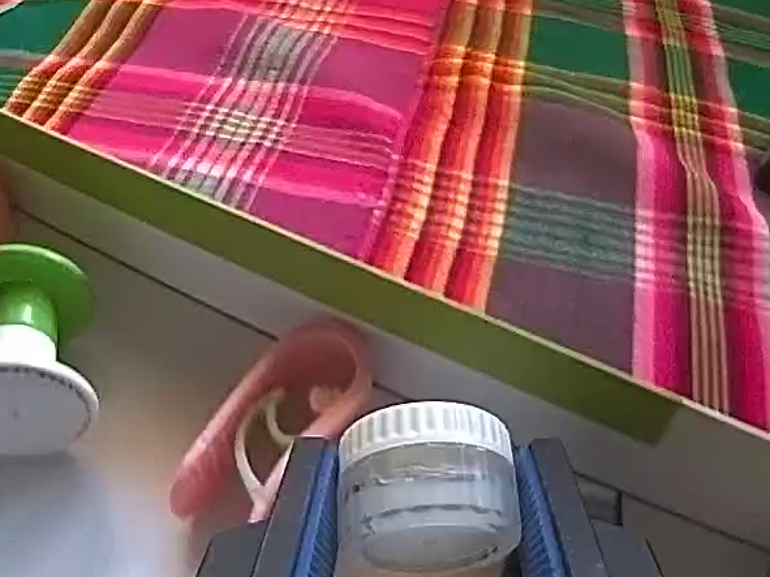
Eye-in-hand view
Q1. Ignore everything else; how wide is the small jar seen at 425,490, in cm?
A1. About 2.5 cm.

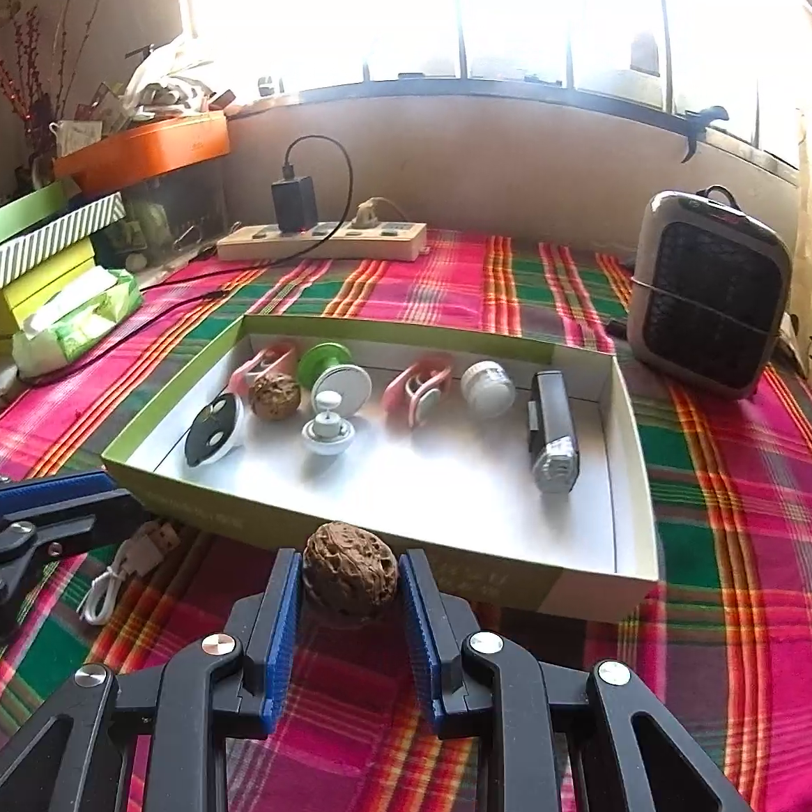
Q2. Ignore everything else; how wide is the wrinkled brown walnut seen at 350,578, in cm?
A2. About 2.6 cm.

